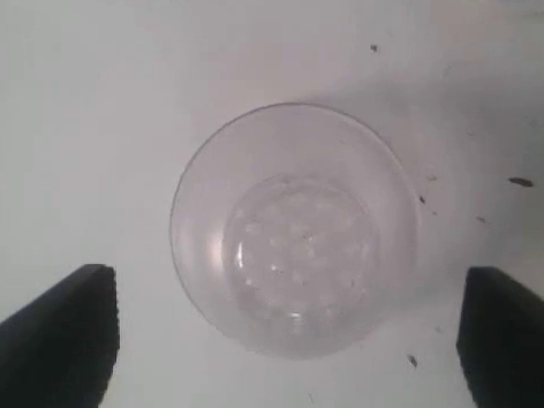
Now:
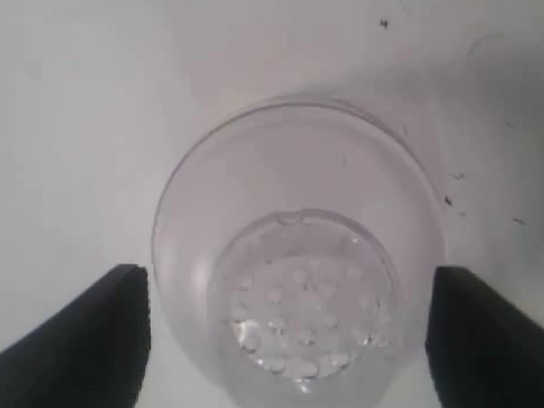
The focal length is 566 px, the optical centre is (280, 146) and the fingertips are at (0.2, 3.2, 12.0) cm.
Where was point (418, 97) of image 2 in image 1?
[400, 109]
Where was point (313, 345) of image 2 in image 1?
[306, 286]
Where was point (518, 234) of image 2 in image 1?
[480, 231]
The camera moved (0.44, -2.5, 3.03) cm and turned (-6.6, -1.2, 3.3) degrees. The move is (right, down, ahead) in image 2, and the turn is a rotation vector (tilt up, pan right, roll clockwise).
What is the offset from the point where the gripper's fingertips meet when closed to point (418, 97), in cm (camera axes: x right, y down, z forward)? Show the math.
In image 1: (400, 109)
Lens distortion: small
Corrected for the turn = (400, 109) rotated by (6.6, 1.2, -3.3) degrees = (410, 35)
Shift in y = 35 - 97 = -62 px
Pixels from centre = 35 - 146 = -111 px
Depth = (focal length × move down - pixels from centre × move ahead) / shift = (566 × (-2.5) - (-111) × 3.03) / (-62) = (-1415 - (-336.33)) / (-62) = -1078.67 / (-62) = 17.4 cm
Right of the camera = (x - centre x) × depth / focal length = (418 - 280) × 17.4 / 566 = 4.2 cm
Down from the camera = (y - centre y) × depth / focal length = (97 - 146) × 17.4 / 566 = -1.5 cm
From the fingertips = (right, down, depth) - fingertips = (4.2, -1.5, 17.4) - (0.2, 3.2, 12.0) = (4.0, -4.7, 5.4) cm
Between the fingers? no
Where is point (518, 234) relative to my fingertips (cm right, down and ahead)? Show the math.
In image 1: (480, 231)
Lens distortion: small
Corrected for the turn = (480, 231) rotated by (6.6, 1.2, -3.3) degrees = (494, 154)
Shift in y = 154 - 234 = -80 px
Pixels from centre = 154 - 146 = 8 px
Depth = (focal length × move down - pixels from centre × move ahead) / shift = (566 × (-2.5) - 8 × 3.03) / (-80) = (-1415 - 24.24) / (-80) = -1439.24 / (-80) = 18.0 cm
Right of the camera = (x - centre x) × depth / focal length = (518 - 280) × 18.0 / 566 = 7.6 cm
Down from the camera = (y - centre y) × depth / focal length = (234 - 146) × 18.0 / 566 = 2.8 cm
From the fingertips = (right, down, depth) - fingertips = (7.6, 2.8, 18.0) - (0.2, 3.2, 12.0) = (7.4, -0.4, 6.0) cm
Between the fingers? no
